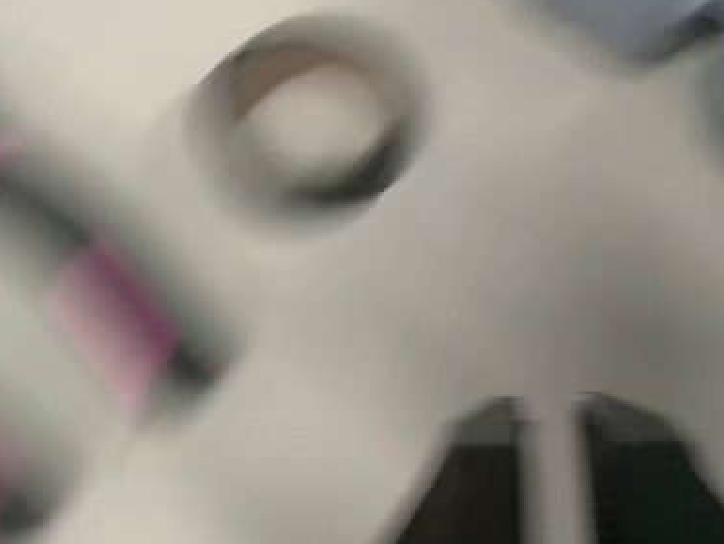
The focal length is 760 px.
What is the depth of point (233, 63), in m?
0.169
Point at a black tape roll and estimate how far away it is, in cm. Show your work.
Location: (297, 47)
Endpoints: (204, 111), (418, 111)
Size in pixels = 418 - 204 = 214 px
Real size: about 4.7 cm
Distance = focal length * real size / size in pixels = 760 * 4.7 / 214 = 16.7 cm
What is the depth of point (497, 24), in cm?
18.2
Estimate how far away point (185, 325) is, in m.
0.147
